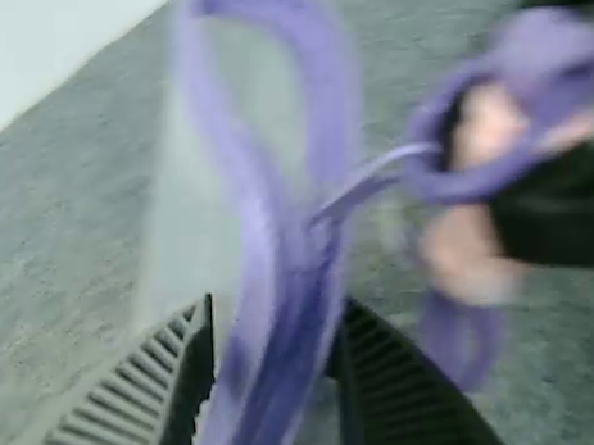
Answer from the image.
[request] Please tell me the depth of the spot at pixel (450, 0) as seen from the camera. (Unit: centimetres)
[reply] 48.7
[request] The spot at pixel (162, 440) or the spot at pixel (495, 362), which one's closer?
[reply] spot at pixel (162, 440)
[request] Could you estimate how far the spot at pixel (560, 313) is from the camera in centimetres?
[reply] 28.5
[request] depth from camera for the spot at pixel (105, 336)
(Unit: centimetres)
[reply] 32.9
